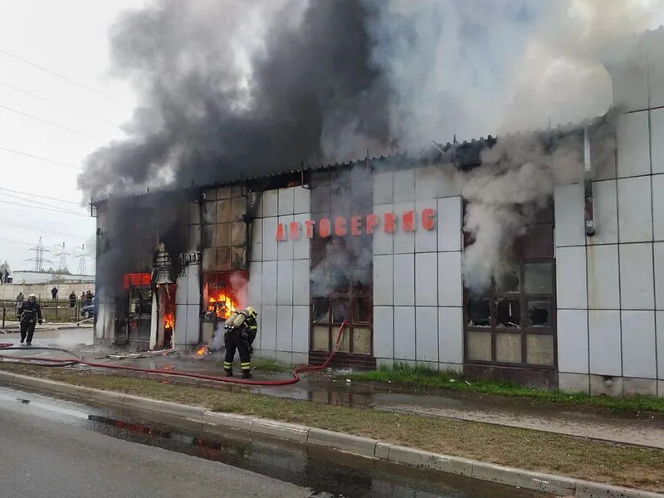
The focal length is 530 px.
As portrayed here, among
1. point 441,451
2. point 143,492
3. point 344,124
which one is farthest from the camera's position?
point 344,124

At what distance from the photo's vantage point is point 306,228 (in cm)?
1152

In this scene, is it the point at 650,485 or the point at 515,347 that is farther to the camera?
the point at 515,347

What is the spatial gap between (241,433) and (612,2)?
325 inches

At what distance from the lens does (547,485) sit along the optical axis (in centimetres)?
440

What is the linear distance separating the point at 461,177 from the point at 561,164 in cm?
174

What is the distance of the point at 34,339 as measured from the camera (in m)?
17.5

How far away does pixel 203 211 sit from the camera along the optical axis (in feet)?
44.4

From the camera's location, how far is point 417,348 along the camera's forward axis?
32.6ft

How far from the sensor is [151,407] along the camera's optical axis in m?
7.51

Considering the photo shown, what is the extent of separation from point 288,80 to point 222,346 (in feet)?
22.3

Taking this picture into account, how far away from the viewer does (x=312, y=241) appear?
1150 cm

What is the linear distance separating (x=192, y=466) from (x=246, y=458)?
1.87 ft

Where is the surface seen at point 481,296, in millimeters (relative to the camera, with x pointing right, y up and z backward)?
(2658, -847, -9346)

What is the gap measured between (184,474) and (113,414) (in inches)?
121

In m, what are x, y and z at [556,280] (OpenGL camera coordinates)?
(3.70, -0.51, -8.68)

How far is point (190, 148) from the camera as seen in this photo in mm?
13949

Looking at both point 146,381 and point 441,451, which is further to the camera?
point 146,381

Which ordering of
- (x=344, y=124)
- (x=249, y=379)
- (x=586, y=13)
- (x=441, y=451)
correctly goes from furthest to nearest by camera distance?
(x=344, y=124) > (x=249, y=379) > (x=586, y=13) > (x=441, y=451)

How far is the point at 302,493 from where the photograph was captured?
14.2ft

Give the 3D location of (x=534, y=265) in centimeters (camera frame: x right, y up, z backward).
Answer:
(344, -27, -895)

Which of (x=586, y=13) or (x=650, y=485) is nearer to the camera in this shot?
(x=650, y=485)

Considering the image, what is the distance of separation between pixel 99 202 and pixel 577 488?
1467 cm
